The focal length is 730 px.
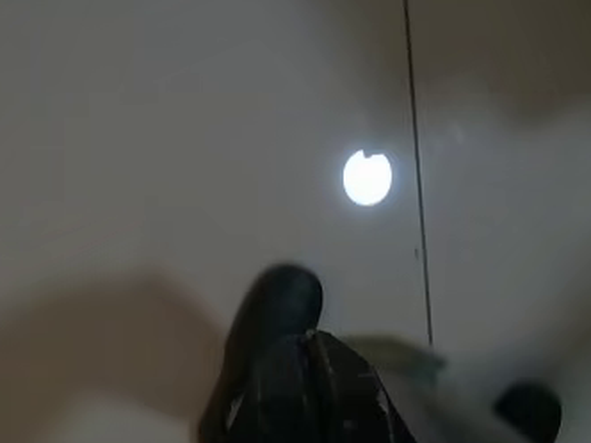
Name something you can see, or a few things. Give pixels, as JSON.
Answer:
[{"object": "tiled floor", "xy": [45, 134]}]

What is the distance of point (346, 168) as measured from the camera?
2.070 feet

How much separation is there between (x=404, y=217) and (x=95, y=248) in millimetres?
266

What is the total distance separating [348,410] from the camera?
81 millimetres

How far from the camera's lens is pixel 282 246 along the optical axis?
0.618 m

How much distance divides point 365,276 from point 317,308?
0.053 meters

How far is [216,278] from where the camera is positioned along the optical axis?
60.6 centimetres

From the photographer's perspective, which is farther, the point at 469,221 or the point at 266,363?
the point at 469,221

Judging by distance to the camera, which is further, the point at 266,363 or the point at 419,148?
the point at 419,148

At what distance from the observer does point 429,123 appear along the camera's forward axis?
2.135 ft

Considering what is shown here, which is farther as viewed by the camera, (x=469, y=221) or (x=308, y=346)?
(x=469, y=221)

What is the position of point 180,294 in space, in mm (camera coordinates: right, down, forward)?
(-96, 61, 599)

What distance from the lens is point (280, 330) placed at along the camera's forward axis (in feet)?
1.969

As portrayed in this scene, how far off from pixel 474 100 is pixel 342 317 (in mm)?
225

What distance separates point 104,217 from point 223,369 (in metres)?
0.161

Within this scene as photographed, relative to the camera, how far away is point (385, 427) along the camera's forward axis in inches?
3.15

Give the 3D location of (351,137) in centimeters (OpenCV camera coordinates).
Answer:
(4.7, -7.0, 63.3)

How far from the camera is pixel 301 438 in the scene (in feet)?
0.256
